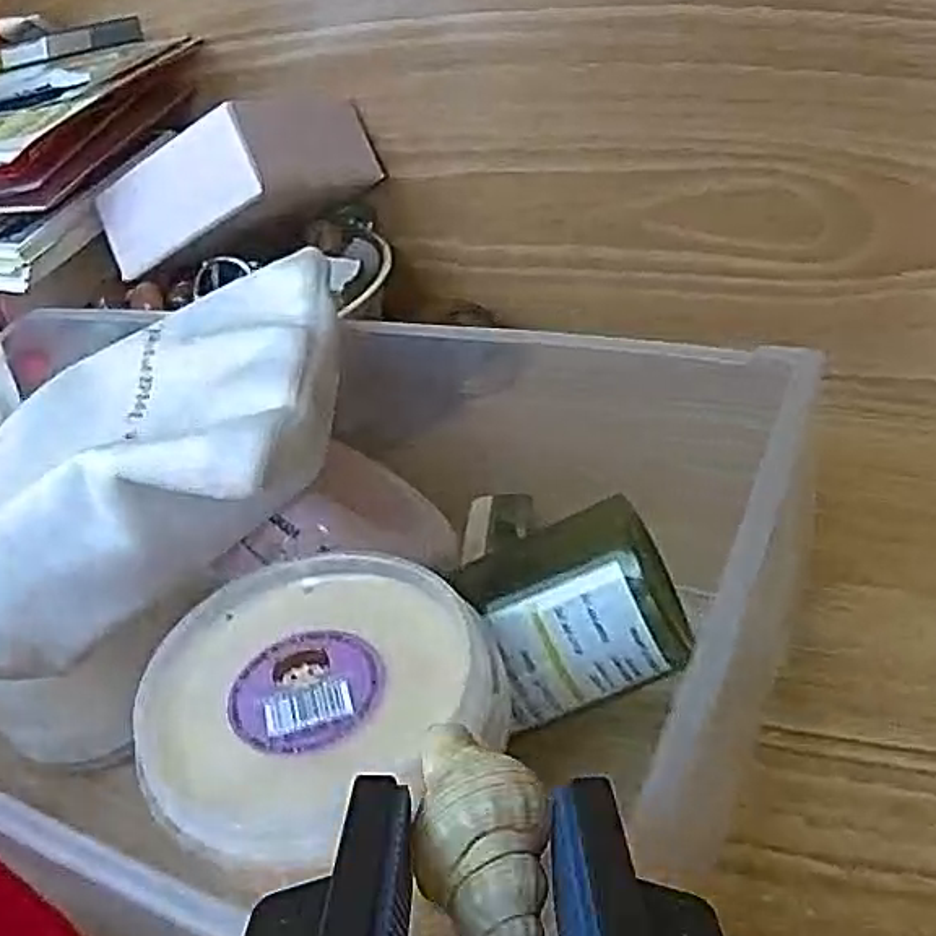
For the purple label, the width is 1.2 in.
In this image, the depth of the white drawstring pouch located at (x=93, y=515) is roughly 7.3 in.
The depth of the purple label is 6.9 in.
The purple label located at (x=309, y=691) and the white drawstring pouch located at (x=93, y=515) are 2.2 in apart.
